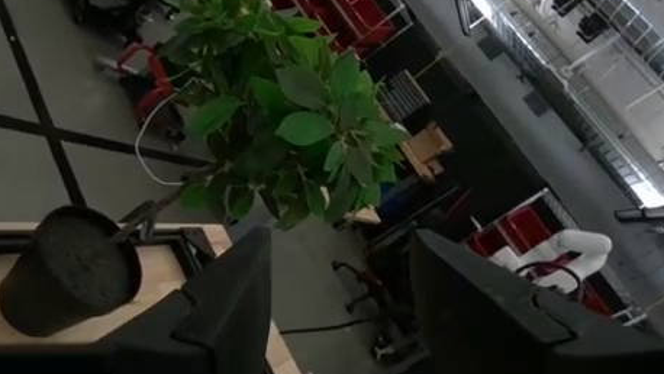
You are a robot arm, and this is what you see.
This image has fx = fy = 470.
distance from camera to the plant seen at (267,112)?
0.34 metres
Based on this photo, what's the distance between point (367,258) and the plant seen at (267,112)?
4.02 metres
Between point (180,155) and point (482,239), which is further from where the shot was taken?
Point (482,239)
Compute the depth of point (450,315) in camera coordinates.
0.09 metres
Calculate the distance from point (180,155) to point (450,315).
2.96 metres
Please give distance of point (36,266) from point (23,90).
2.05 metres
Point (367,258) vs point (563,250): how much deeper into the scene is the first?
2.15 metres
